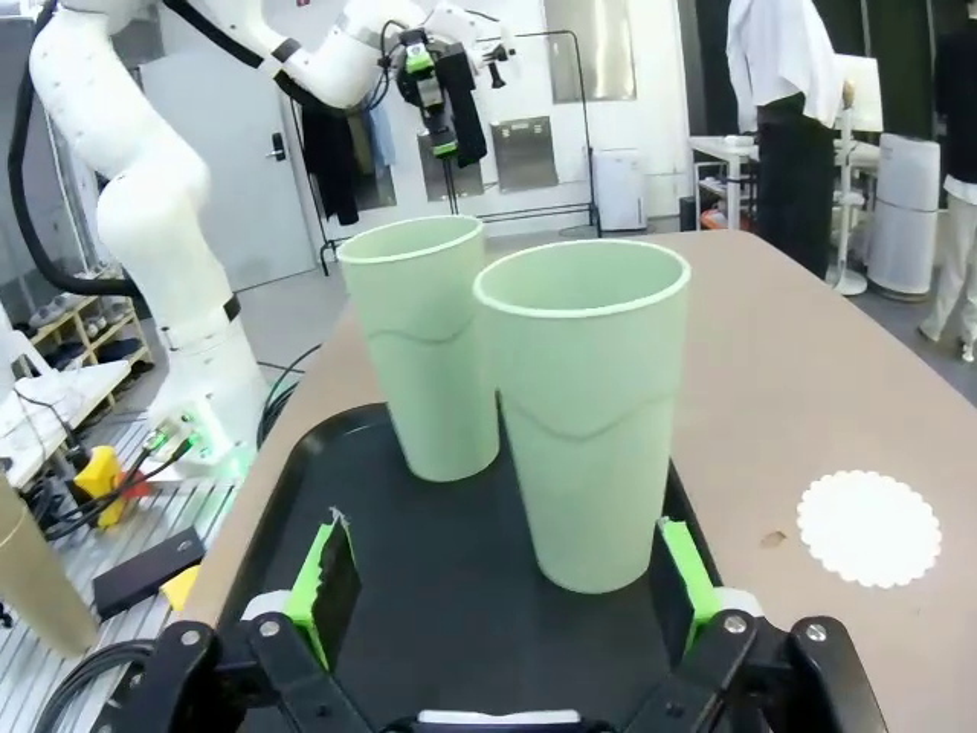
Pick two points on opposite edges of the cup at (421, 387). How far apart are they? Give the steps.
Physical size ≈ 17.1 cm
Endpoints: (409, 220), (428, 480)
Apparent size = √((428 − 409)² + (480 − 220)²) = 261 px
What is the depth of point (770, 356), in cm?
44.5
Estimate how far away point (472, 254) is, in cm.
29.4
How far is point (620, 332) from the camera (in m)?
0.18
